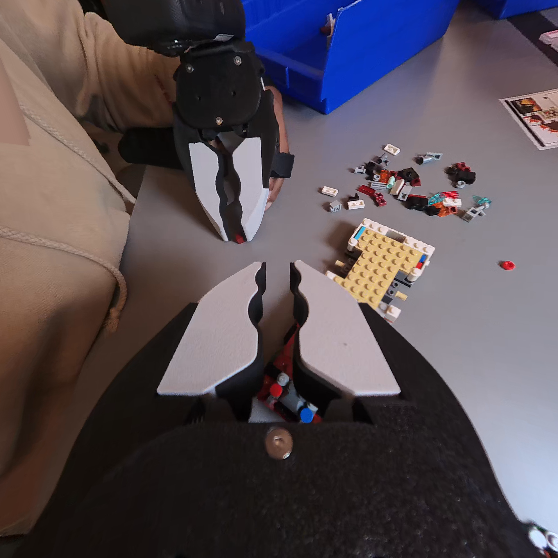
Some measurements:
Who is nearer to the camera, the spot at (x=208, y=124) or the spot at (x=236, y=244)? spot at (x=208, y=124)
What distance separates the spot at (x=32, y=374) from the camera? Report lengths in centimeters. 18.2
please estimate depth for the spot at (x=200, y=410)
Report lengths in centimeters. 6.2
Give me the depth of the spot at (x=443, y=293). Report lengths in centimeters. 19.9
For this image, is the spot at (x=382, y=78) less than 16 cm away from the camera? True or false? False.
